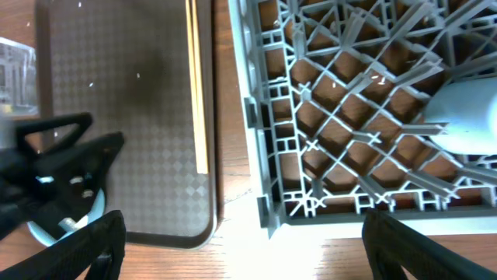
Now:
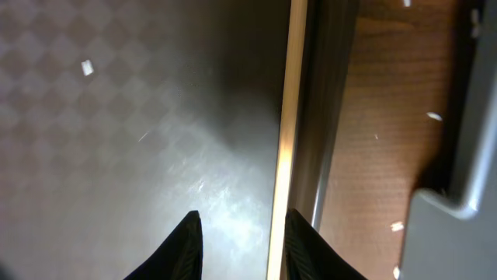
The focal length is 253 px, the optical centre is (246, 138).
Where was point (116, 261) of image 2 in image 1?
[144, 153]
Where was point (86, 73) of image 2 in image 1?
[137, 77]
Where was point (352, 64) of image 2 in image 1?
[222, 60]
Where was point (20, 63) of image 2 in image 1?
[118, 77]
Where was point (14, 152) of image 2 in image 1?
[113, 109]
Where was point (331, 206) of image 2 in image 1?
[225, 118]
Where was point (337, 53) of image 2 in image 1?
[216, 57]
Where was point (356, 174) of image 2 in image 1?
[232, 102]
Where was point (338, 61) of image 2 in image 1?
[217, 60]
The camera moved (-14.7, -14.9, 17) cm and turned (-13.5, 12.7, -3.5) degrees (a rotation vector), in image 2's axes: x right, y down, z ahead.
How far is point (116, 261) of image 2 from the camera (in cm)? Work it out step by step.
Same point in image 1: (144, 153)
Lens distortion: small
Without the rotation = (144, 153) rotated by (13.5, -12.7, 3.5) degrees = (69, 82)
Shift in y = 82 - 261 = -179 px
Pixels from centre = 82 - 138 = -56 px
Depth = (focal length × move down - pixels from centre × move ahead) / shift = (253 × (-14.9) - (-56) × 17) / (-179) = (-3769.7 - (-952)) / (-179) = -2817.7 / (-179) = 15.7 cm
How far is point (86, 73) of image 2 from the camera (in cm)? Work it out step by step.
Same point in image 1: (137, 77)
Lens distortion: small
Without the rotation = (137, 77) rotated by (13.5, -12.7, 3.5) degrees = (53, -17)
Shift in y = -17 - 73 = -90 px
Pixels from centre = -17 - 138 = -155 px
Depth = (focal length × move down - pixels from centre × move ahead) / shift = (253 × (-14.9) - (-155) × 17) / (-90) = (-3769.7 - (-2635)) / (-90) = -1134.7 / (-90) = 12.6 cm
